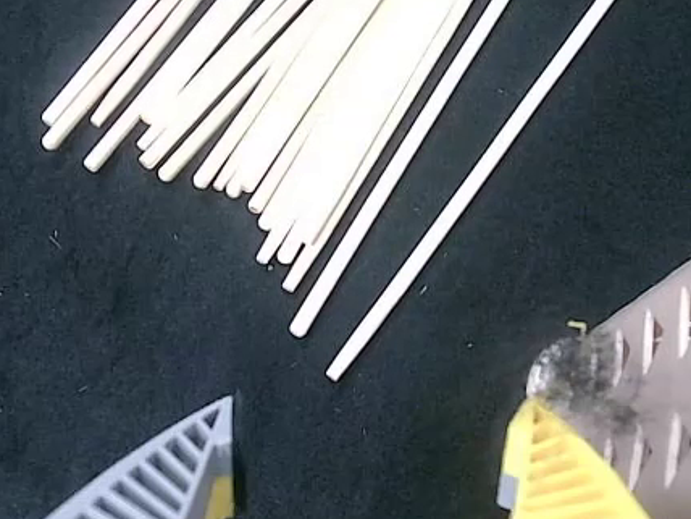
Less than 60 cm between the lens and the spot at (620, 8)?
Options: No | Yes
Yes
Estimate the distance that separates the spot at (520, 128) and the spot at (289, 225).
Options: 9.2 cm | 6.0 cm
9.2 cm
What's the z-distance of the spot at (520, 128) from the camera?
Options: 15.3 cm | 27.6 cm | 49.7 cm
27.6 cm
Find the real distance, not the image one, between the spot at (305, 2) and the spot at (168, 101).
Options: 6.5 cm | 13.7 cm
6.5 cm
Give me the direct distance from the spot at (662, 123) to the spot at (620, 8).
Options: 5.0 cm | 19.4 cm | 9.8 cm | 38.3 cm
5.0 cm
How far into the scene is the spot at (168, 101), counting from the camera?
Options: 3.4 cm | 26.5 cm | 13.3 cm | 6.7 cm
26.5 cm
Is it the case that the spot at (141, 306) is closer to the camera than the spot at (662, 123)?
Options: Yes | No
Yes
